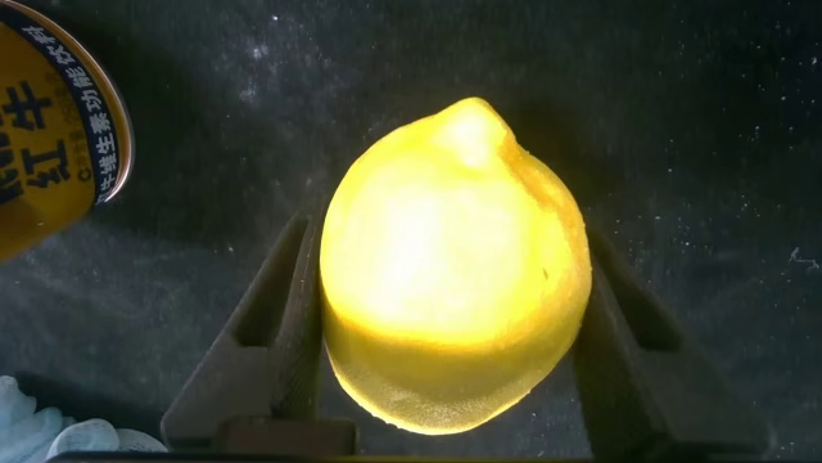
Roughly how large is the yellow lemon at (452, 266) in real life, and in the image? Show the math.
Physical size ≈ 7.1 cm
Edges: (337, 376), (551, 173)
Size in the image = sqrt((551 - 337)^2 + (376 - 173)^2) = 295 px
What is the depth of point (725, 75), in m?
0.102
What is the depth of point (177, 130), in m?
0.124
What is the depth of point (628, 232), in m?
0.125
